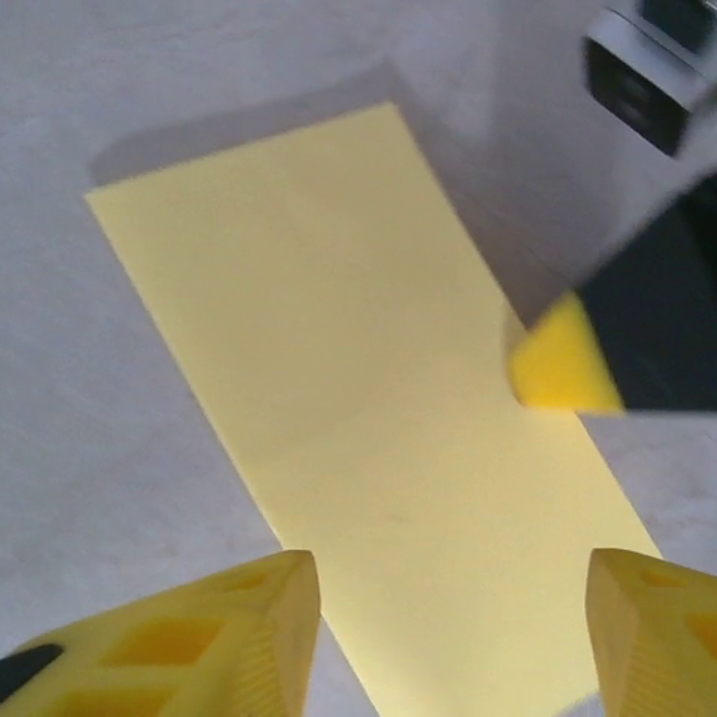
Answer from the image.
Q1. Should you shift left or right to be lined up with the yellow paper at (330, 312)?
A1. left

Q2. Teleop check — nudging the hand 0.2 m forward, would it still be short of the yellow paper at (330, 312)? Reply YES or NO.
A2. NO

